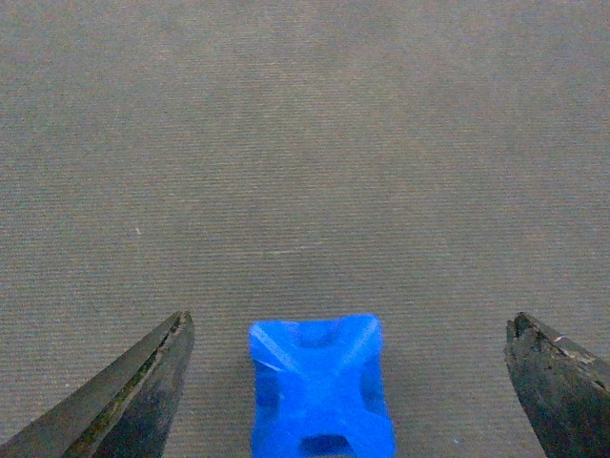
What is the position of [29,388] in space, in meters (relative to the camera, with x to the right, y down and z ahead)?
(-0.136, 0.073, 0.182)

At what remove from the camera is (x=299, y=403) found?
0.104 meters

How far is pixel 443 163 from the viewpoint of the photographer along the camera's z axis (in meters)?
0.228

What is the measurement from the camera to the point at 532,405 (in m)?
0.089

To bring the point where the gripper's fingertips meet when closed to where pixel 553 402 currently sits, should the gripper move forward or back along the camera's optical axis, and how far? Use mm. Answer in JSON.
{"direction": "back", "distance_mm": 19}

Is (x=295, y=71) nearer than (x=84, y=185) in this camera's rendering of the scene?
No

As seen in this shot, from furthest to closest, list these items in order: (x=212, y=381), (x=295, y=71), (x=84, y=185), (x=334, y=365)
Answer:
(x=295, y=71) → (x=84, y=185) → (x=212, y=381) → (x=334, y=365)

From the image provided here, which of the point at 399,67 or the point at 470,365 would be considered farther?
the point at 399,67

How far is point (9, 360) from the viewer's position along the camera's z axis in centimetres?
18.6

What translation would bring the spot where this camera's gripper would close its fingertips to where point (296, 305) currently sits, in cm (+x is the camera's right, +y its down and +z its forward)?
(-1.7, 1.2, 9.5)

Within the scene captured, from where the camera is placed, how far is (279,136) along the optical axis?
23.2 cm

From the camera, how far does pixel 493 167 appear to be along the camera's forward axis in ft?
0.747

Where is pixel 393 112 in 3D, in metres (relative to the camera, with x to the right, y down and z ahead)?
(0.051, -0.079, 0.241)

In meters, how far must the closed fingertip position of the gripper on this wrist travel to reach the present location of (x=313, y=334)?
0.022

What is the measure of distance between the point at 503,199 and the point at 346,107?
11.0cm

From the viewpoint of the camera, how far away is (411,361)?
7.38 inches

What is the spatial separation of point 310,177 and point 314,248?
0.044 m

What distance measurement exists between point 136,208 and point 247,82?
107 mm

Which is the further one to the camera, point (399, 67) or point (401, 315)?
point (399, 67)

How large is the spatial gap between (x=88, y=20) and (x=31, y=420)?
0.256m

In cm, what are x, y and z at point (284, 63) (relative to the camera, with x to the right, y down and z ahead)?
(-1.8, -11.6, 25.3)

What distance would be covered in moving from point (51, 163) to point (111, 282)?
0.287 feet

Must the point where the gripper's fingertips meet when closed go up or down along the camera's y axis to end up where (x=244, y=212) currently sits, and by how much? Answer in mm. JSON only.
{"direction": "up", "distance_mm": 37}

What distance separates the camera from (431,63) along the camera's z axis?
25.6cm

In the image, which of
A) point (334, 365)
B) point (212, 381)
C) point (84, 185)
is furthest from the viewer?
point (84, 185)

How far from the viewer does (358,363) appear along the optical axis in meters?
0.109
